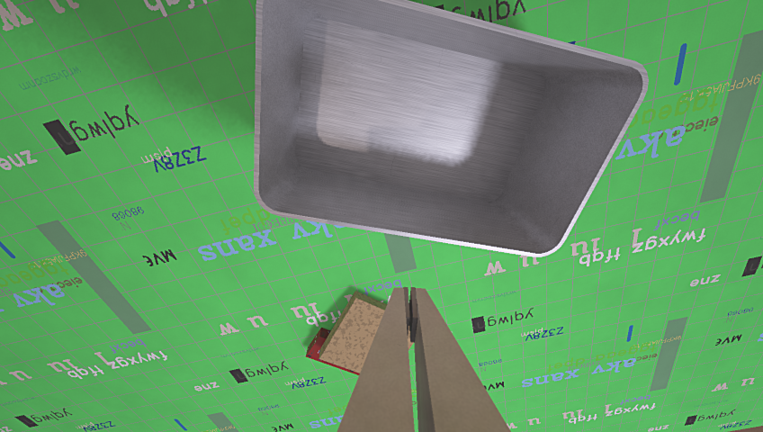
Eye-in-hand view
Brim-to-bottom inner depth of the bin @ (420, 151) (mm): 87 millimetres
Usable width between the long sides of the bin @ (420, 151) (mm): 109 millimetres
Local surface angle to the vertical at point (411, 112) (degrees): 90°
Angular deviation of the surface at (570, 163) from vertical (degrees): 0°
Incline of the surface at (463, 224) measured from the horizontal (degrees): 90°
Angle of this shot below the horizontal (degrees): 64°
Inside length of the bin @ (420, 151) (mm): 185 millimetres
